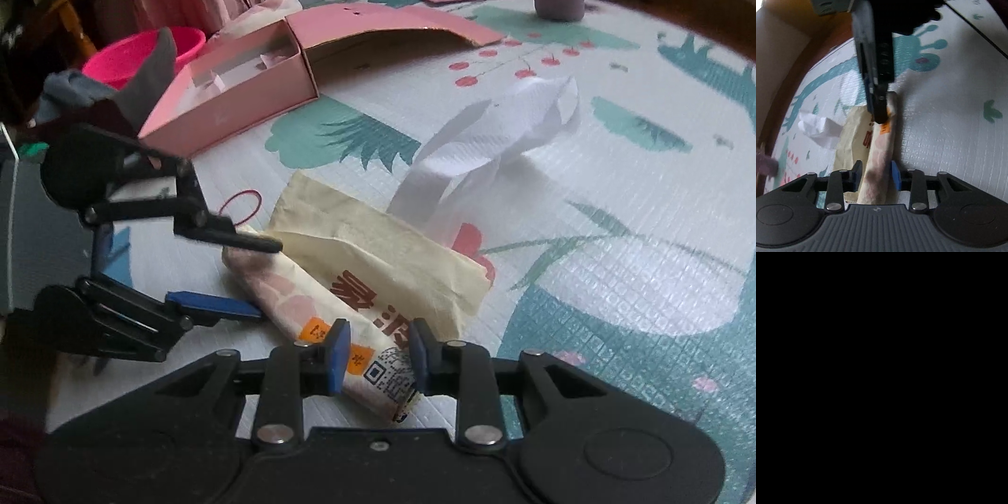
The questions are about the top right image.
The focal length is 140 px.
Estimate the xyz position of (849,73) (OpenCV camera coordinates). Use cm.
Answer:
(-8.5, -13.7, 35.4)

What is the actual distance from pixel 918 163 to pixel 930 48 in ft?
0.61

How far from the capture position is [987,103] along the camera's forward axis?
12.6cm

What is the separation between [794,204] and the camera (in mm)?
51

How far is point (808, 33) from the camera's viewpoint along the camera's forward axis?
125.4 cm

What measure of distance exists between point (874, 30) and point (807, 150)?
13.19 inches

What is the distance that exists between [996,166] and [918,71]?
0.17 m

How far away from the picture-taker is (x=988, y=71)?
5.27 inches

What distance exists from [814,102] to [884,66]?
390 mm

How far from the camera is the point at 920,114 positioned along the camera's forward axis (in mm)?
176

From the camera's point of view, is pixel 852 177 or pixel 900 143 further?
pixel 900 143

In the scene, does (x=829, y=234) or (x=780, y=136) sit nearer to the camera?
(x=829, y=234)

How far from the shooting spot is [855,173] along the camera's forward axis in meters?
0.11

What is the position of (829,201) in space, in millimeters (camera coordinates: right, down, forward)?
(-26, 37, 61)

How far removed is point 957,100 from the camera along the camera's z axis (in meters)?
0.15

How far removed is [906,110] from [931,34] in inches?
6.65

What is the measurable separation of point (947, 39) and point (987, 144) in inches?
7.15

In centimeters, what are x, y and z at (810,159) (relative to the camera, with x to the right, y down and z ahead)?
(-17.0, 7.9, 31.1)

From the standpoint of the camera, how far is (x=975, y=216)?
0.04 meters

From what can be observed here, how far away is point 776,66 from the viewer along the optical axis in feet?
3.73

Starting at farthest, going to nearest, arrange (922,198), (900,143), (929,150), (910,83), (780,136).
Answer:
(780,136) → (910,83) → (900,143) → (929,150) → (922,198)

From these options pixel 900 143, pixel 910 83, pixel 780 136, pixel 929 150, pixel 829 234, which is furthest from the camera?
pixel 780 136

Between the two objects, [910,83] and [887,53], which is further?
[910,83]
